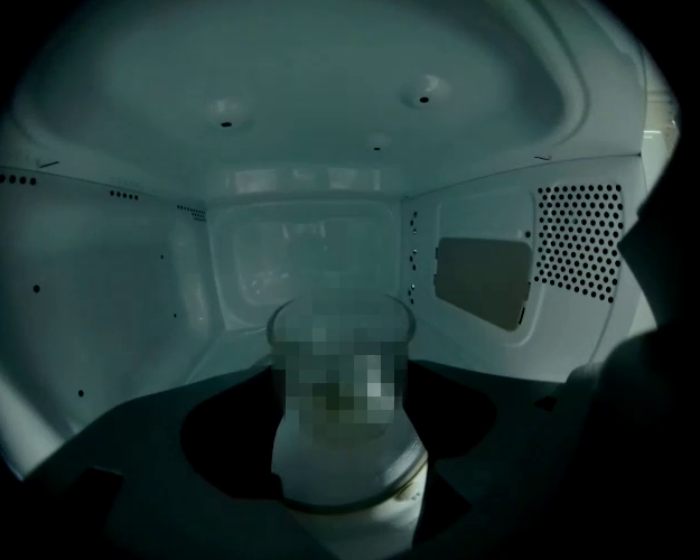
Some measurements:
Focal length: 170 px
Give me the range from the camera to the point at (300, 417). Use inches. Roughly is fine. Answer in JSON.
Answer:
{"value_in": 3}
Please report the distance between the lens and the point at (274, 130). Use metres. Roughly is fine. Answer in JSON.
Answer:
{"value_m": 0.10}
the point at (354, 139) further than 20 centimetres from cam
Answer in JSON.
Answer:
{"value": false}
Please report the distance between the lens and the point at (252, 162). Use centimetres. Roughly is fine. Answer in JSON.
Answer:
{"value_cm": 14}
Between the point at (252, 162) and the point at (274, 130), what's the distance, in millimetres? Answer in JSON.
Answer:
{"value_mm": 60}
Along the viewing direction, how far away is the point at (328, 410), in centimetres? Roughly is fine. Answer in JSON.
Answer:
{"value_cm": 8}
